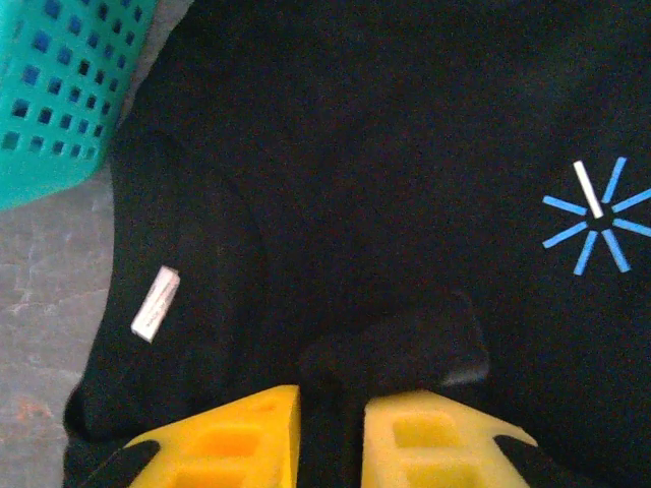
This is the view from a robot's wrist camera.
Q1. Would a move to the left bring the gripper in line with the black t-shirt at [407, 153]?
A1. no

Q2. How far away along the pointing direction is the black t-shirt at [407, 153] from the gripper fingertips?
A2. approximately 11.3 cm

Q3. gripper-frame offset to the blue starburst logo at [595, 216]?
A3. right by 11.9 cm, up by 0.7 cm, forward by 9.6 cm

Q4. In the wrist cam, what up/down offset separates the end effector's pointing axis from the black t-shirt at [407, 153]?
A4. up by 3.1 cm

